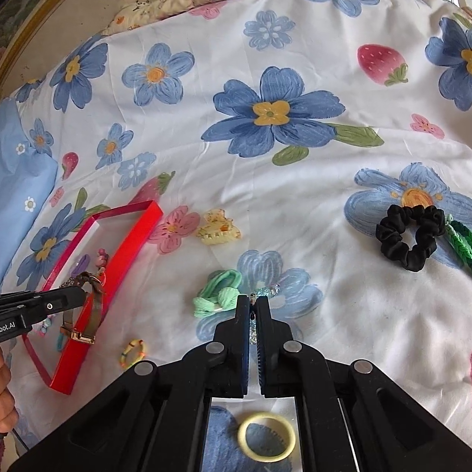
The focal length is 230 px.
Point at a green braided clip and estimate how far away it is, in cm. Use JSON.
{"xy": [212, 300], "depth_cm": 19.4}
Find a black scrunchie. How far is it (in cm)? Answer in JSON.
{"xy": [430, 217], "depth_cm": 15.9}
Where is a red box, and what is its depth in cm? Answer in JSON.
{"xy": [123, 250], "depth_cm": 25.5}
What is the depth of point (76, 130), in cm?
49.7
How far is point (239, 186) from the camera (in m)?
0.297
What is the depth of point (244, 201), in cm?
27.6
